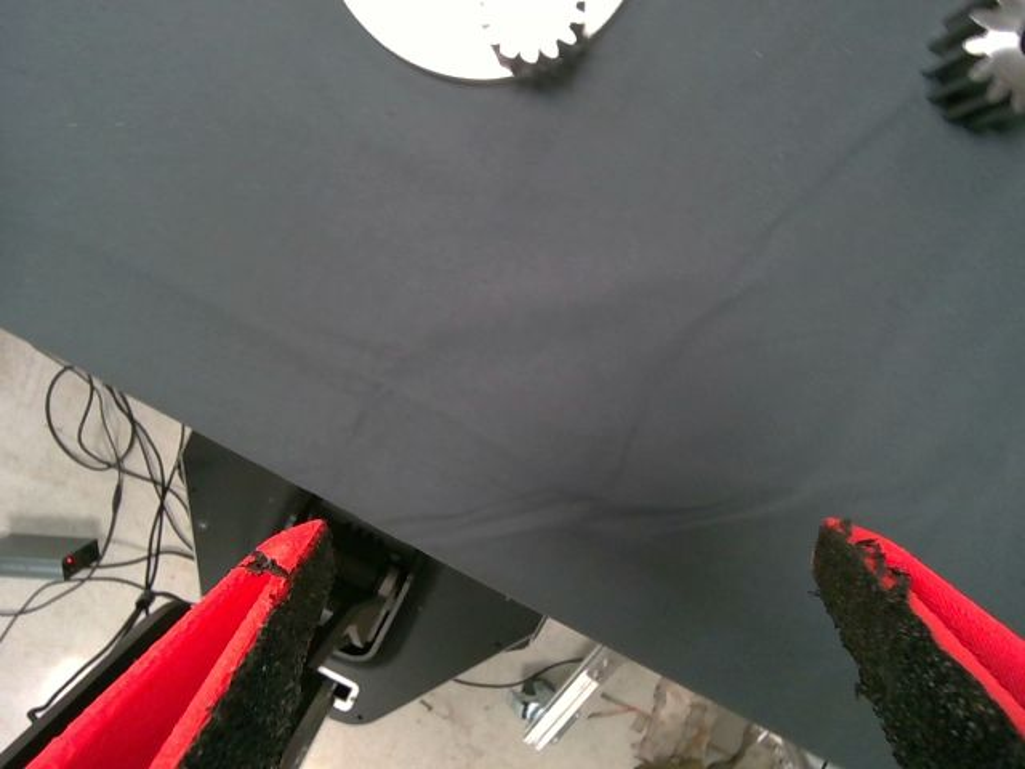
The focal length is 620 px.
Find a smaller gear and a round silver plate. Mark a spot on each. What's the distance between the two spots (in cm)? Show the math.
Smaller gear: pixel (532, 32), depth ≈ 25.3 cm
Round silver plate: pixel (439, 36), depth ≈ 25.7 cm
Offset across the image ≈ 3.9 cm
Depth offset = 25.7 - 25.3 = 0.4 cm
Total distance = √(offset across the image² + depth offset²) = √(3.9² + 0.4²) = 3.9 cm
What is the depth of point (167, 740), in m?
0.06
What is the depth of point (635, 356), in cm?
28.1
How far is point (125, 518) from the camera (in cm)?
112.1
